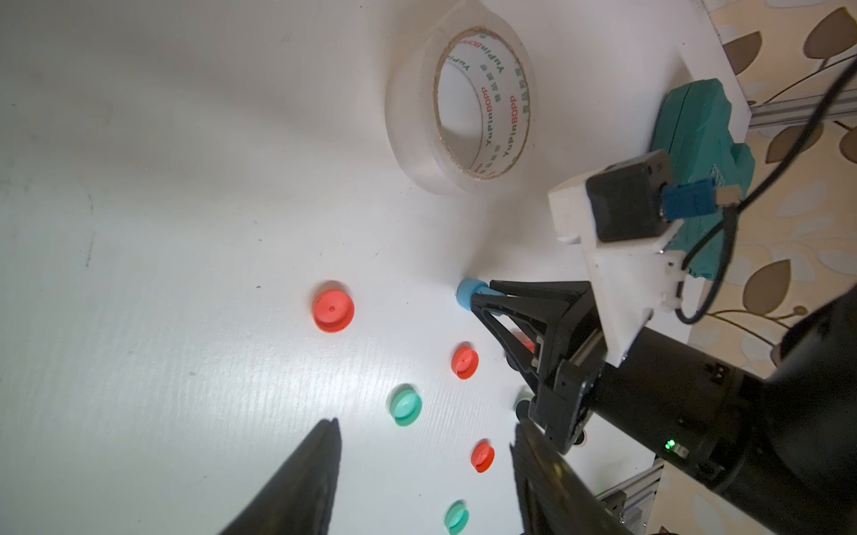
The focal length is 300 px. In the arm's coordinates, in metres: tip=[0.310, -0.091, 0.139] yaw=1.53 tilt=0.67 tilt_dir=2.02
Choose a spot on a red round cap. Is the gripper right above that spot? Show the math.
Red round cap: pixel (334, 305)
Where the gripper would land: (320, 321)
Error right in the image ≈ 0.010 m
Error up in the image ≈ 0.009 m
Image right, in the arm's axes = (cos(yaw), sin(yaw)) = (cos(1.53), sin(1.53)) = (0.041, 0.999)
Image up, in the arm's axes = (-sin(yaw), cos(yaw)) = (-0.999, 0.041)
Move = error right × image right + error up × image up = 0.010 × (0.041, 0.999) + 0.009 × (-0.999, 0.041) = (-0.009, 0.010) m
Goal = tip + move = (0.310, -0.091) + (-0.009, 0.010) = (0.301, -0.081) m
Distance to move = √((-0.009)² + 0.010²) = 0.013 m
Lined up (within 0.02 m)? 0.013 < 0.02, so yes
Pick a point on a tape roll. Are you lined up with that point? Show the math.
Tape roll: pixel (459, 114)
Where the gripper would land: (320, 321)
Error right in the image ≈ 0.110 m
Error up in the image ≈ 0.135 m
Image right, in the arm's axes = (cos(yaw), sin(yaw)) = (cos(1.53), sin(1.53)) = (0.041, 0.999)
Image up, in the arm's axes = (-sin(yaw), cos(yaw)) = (-0.999, 0.041)
Move = error right × image right + error up × image up = 0.110 × (0.041, 0.999) + 0.135 × (-0.999, 0.041) = (-0.130, 0.115) m
Goal = tip + move = (0.310, -0.091) + (-0.130, 0.115) = (0.180, 0.024) m
Distance to move = √((-0.130)² + 0.115²) = 0.174 m
Lined up (within 0.02 m)? 0.174 ≥ 0.02, so no
